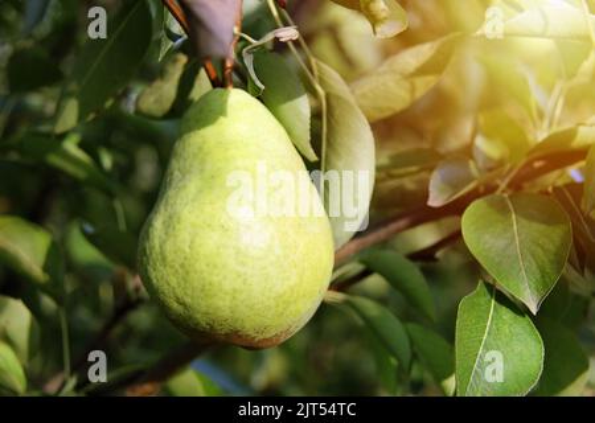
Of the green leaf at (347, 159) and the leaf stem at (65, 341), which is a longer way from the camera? The leaf stem
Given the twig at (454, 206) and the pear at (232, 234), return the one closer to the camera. The pear
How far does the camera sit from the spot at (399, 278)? 701 mm
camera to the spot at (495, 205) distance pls 620 mm
